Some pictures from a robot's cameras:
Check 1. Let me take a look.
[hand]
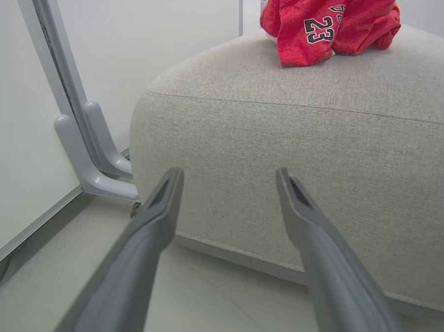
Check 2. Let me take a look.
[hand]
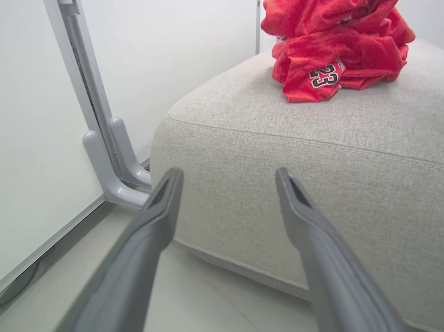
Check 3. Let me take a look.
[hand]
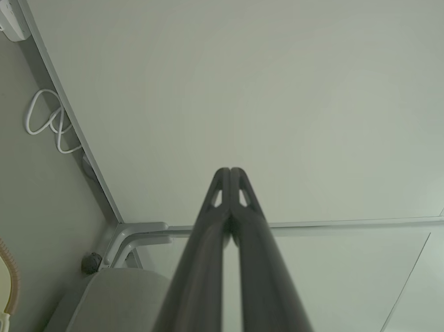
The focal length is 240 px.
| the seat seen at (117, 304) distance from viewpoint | 60.8 cm |
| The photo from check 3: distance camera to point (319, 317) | 118.9 cm |
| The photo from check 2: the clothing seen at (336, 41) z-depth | 28.3 cm |
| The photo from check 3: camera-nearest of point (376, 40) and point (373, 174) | Point (376, 40) |
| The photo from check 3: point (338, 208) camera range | 83.1 cm |
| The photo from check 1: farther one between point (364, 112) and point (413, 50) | Point (413, 50) |
